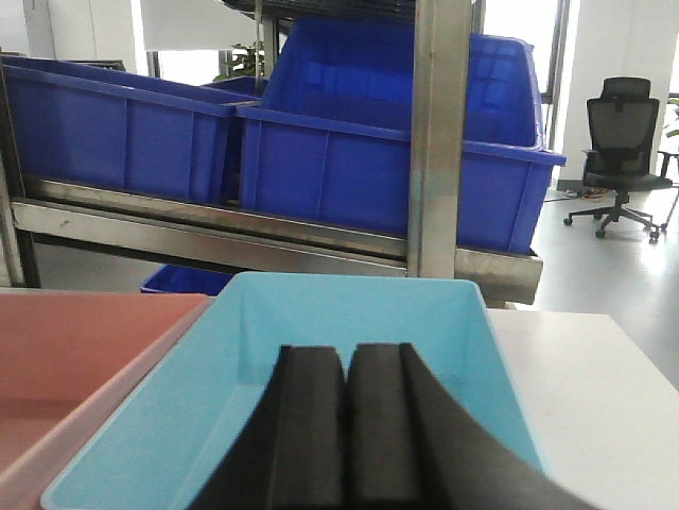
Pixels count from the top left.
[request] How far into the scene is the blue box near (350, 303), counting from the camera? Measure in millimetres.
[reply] roughly 525 millimetres
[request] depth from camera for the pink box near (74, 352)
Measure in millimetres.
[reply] roughly 481 millimetres
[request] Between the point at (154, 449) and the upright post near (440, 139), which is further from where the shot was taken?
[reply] the upright post near (440, 139)
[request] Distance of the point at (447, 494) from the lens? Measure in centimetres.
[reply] roughly 6.5 centimetres
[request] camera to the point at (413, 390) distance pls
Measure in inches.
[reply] roughly 3.7 inches
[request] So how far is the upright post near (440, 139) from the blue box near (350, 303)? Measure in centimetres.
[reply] roughly 25.5 centimetres
